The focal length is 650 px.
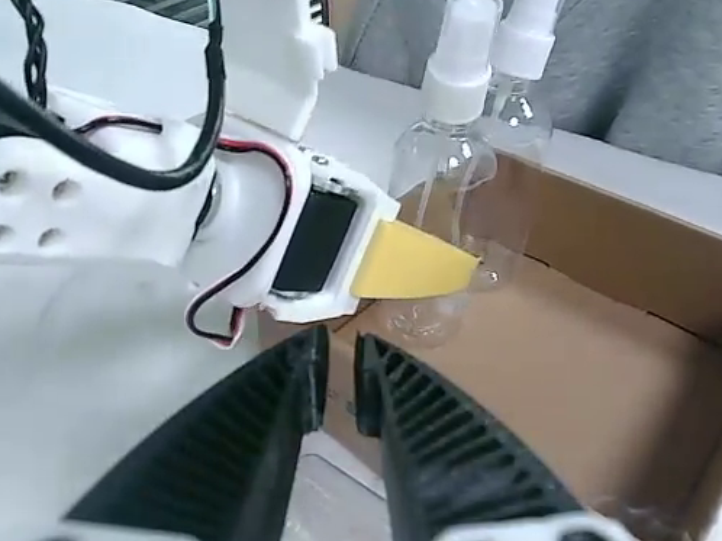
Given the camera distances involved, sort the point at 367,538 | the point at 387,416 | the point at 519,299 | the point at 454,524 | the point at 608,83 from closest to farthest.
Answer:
the point at 454,524, the point at 387,416, the point at 367,538, the point at 519,299, the point at 608,83

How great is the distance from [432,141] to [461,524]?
0.176m

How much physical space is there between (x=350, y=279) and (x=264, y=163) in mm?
41

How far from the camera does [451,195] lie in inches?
10.03

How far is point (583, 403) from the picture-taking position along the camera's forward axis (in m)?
0.269

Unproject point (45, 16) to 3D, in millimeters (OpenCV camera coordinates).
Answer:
(-263, -212, 543)

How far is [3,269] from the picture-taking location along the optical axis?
319 mm

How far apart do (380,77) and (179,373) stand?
30.6cm

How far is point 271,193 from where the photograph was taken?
0.163 metres

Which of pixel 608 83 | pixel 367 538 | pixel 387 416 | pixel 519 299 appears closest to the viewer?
pixel 387 416

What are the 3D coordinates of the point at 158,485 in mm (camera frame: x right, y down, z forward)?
(-27, 28, 89)

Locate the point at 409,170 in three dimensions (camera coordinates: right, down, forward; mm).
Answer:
(19, -39, 251)

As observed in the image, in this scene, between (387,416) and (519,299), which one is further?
(519,299)

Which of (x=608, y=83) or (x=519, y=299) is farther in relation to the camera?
(x=608, y=83)

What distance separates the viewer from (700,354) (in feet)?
0.951

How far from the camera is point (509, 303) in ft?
1.017

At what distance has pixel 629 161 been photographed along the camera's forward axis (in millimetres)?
418

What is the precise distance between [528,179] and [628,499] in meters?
0.132

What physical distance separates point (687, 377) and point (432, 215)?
0.431 feet

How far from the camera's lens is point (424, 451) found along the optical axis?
0.324 feet

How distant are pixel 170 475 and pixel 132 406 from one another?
0.609 feet

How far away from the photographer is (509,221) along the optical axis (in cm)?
29.5

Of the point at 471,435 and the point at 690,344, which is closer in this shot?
the point at 471,435
